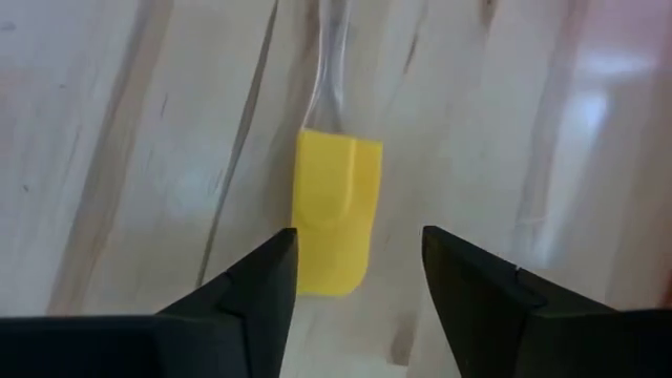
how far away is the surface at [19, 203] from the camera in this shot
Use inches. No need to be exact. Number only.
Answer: 4
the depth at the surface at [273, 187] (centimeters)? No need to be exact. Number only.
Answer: 12
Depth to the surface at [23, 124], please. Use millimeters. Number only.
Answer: 109
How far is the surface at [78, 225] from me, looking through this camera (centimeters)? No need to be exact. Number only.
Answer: 11
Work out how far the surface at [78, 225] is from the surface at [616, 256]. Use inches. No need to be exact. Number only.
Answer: 9
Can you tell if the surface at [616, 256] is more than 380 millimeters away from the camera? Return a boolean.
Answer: False
